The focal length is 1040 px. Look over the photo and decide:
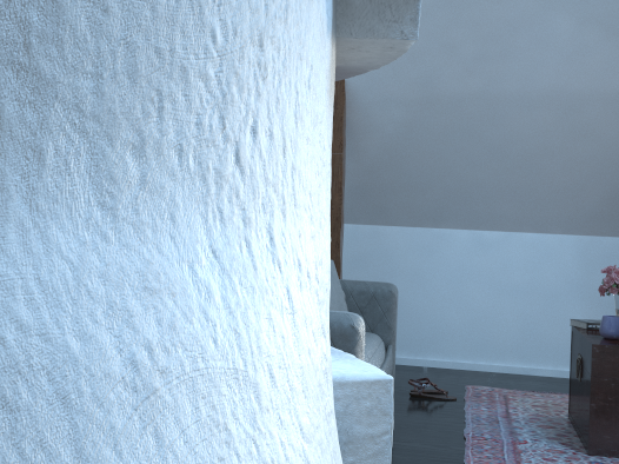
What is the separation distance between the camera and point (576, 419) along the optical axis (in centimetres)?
534

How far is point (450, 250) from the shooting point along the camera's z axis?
729 cm

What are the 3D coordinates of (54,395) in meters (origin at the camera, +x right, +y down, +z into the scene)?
(-0.29, 0.18, 1.16)

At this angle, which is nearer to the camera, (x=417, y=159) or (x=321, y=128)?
(x=321, y=128)

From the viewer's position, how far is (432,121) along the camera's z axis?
6724 millimetres

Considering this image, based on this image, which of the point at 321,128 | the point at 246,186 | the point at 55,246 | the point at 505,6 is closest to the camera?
the point at 55,246

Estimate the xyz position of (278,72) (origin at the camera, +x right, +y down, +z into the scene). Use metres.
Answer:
(-0.05, -0.26, 1.71)

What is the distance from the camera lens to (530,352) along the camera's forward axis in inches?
285

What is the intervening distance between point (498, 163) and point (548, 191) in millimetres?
393

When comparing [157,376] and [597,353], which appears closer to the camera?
[157,376]

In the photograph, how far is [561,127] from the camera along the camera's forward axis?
6.62 metres

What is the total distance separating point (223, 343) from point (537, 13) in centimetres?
509

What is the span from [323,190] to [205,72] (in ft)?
1.79

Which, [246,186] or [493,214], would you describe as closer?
[246,186]

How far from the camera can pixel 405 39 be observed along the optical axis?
216cm

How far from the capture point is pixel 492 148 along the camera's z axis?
268 inches

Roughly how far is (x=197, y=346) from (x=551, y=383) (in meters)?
5.83

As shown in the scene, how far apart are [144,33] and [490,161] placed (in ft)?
18.5

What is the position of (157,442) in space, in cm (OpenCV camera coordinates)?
(-18, 25, 125)

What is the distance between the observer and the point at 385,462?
91.8 inches

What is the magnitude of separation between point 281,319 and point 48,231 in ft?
1.64

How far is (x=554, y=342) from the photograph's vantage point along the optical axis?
23.6ft

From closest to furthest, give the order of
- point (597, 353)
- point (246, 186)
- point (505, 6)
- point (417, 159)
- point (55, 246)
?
1. point (55, 246)
2. point (246, 186)
3. point (597, 353)
4. point (505, 6)
5. point (417, 159)
